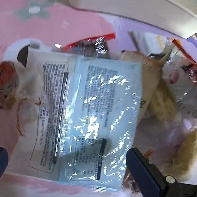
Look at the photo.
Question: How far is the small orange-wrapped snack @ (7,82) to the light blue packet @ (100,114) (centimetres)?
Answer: 9.4

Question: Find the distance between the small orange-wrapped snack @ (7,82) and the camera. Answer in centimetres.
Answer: 11.0

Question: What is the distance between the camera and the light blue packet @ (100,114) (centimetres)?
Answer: 13.3

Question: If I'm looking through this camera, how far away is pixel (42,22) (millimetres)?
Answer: 196

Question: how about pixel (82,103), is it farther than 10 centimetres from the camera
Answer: Yes.

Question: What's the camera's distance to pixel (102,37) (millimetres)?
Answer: 176

